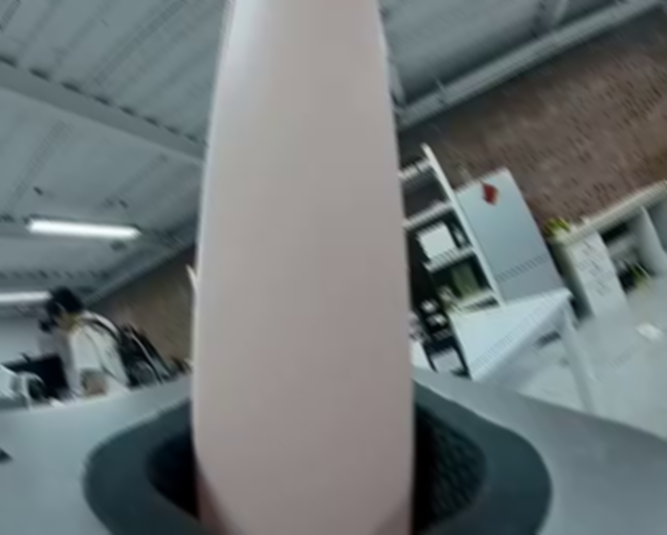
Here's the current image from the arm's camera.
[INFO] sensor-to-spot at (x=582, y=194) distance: 9 feet
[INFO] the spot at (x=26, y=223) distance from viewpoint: 9 feet
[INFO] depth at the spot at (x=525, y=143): 10 feet
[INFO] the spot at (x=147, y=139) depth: 7 feet
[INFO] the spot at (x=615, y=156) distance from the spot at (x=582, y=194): 2 feet
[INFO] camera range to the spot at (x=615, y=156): 9 feet
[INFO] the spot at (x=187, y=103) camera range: 7 feet
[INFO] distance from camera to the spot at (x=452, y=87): 9 feet
